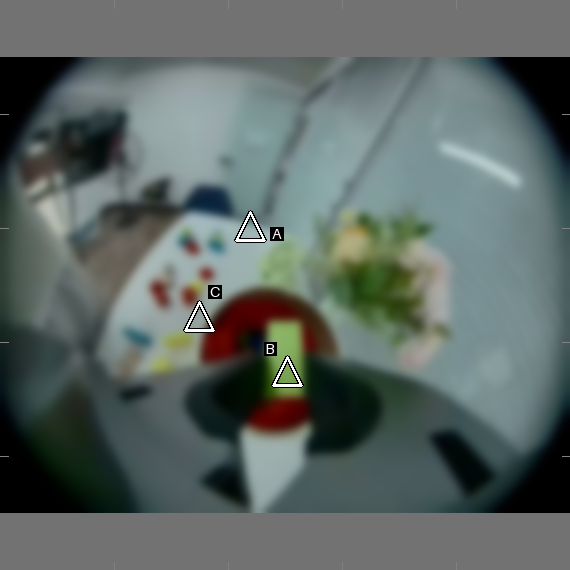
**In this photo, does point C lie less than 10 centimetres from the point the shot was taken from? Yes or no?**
No.

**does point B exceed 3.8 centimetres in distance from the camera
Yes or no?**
Yes.

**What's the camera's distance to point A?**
Around 67.1 centimetres.

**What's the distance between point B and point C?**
Approximately 29.5 centimetres.

